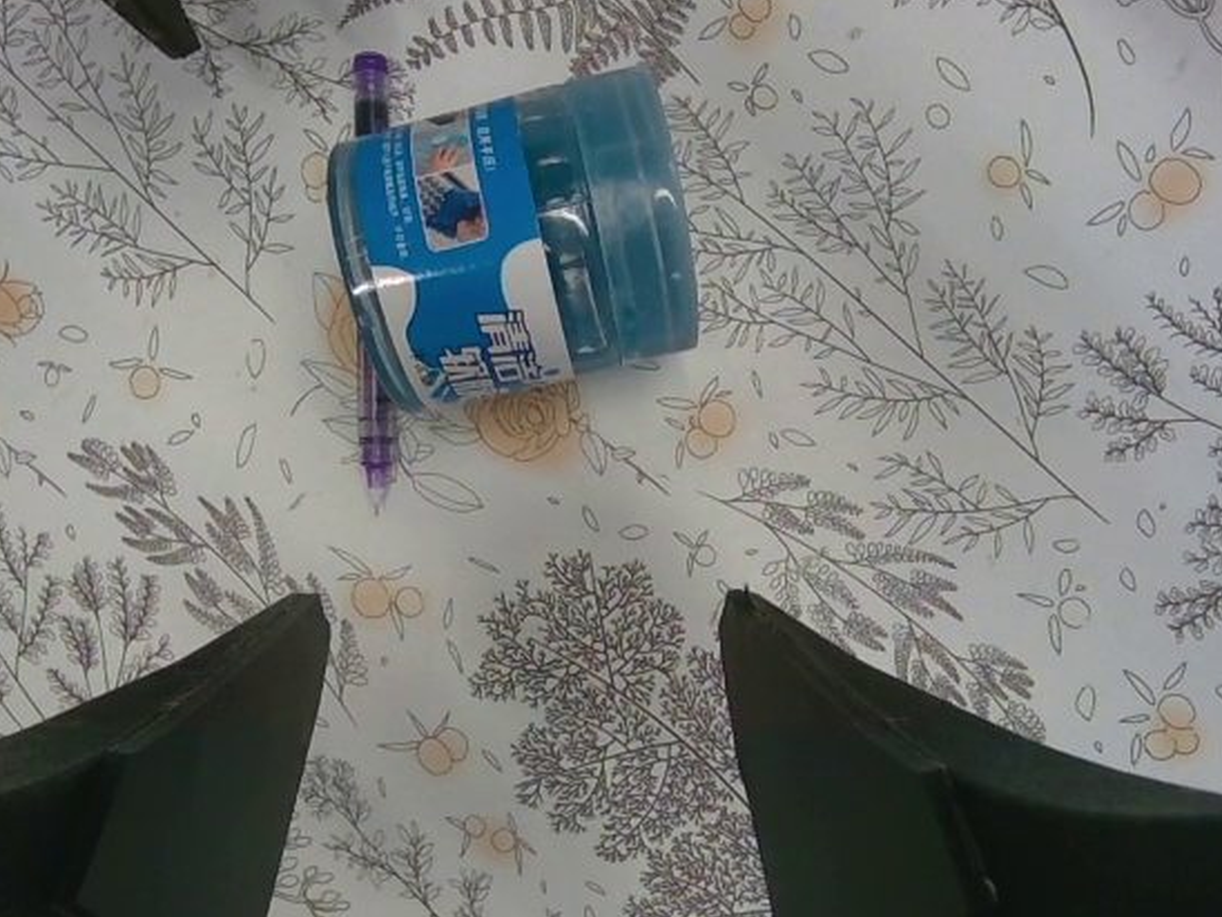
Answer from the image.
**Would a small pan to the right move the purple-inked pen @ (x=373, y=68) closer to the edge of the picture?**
yes

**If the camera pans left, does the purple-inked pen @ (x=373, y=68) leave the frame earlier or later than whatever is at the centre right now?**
later

